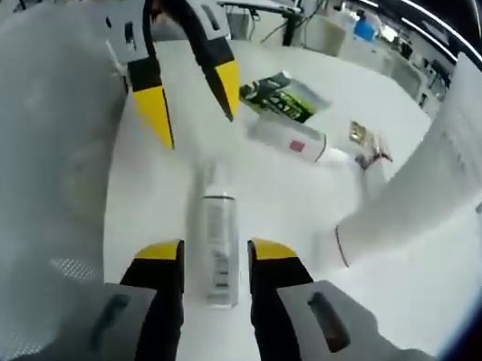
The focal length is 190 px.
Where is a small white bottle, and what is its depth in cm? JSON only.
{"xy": [221, 268], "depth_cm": 11.3}
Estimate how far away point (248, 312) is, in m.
0.11
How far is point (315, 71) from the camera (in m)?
0.41
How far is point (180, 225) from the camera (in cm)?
15.6
